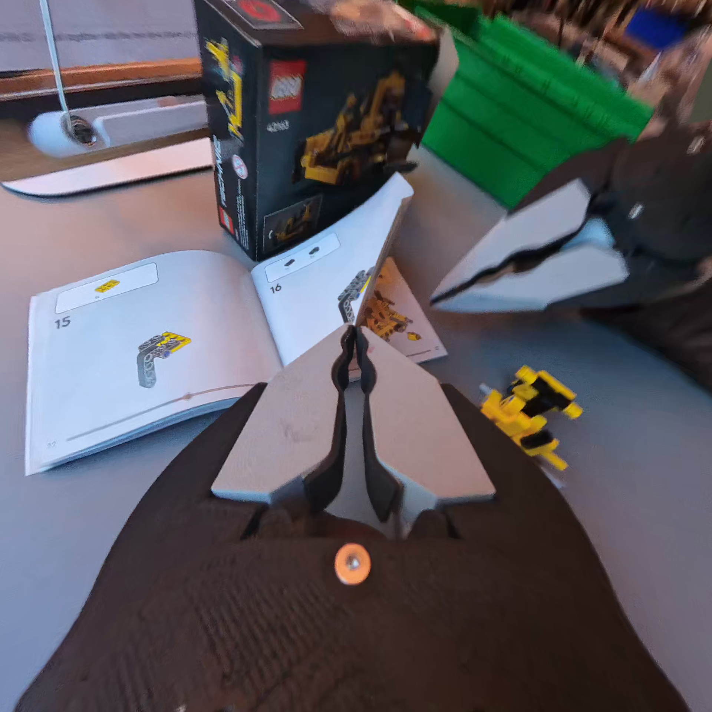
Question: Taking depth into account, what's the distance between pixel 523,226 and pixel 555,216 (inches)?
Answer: It's about 0.7in.

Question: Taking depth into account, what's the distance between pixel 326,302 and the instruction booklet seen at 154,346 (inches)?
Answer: It's about 3.8in.

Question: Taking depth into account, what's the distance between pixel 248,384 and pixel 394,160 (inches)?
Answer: It's about 8.5in.

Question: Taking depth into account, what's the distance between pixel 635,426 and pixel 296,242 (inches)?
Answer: It's about 12.3in.

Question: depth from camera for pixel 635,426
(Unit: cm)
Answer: 24.3cm, roughly.

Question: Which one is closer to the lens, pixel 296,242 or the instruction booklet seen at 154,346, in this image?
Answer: Pretty sure it's the instruction booklet seen at 154,346.

